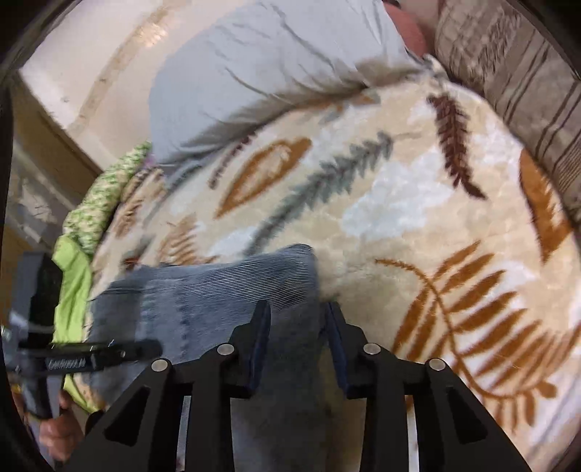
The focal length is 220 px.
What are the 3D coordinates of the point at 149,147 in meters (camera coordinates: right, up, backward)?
(-0.557, 0.389, -0.663)

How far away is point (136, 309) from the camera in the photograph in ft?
0.650

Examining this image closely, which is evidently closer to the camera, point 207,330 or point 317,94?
point 207,330

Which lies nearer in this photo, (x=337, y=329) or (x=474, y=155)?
(x=337, y=329)

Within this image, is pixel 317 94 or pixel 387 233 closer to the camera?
pixel 387 233

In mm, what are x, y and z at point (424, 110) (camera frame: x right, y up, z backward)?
(181, 190, -226)

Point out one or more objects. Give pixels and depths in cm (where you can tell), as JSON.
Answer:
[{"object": "grey pillow", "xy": [261, 62], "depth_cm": 30.8}, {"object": "blanket", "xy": [418, 225], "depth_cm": 15.6}, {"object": "pale wall", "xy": [91, 65]}, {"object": "jeans", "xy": [218, 291], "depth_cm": 17.1}]

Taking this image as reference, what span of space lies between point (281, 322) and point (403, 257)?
9.7cm

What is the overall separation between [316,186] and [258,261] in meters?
0.119

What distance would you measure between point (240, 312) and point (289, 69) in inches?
15.41

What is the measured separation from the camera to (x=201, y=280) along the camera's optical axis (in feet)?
0.592

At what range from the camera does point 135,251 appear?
39.0 centimetres

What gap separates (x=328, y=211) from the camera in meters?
0.212

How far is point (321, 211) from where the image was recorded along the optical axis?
0.216m

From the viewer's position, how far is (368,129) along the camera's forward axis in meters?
0.255

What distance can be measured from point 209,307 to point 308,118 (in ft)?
1.116

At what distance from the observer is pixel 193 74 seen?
1.166ft

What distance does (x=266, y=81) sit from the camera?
0.319 meters
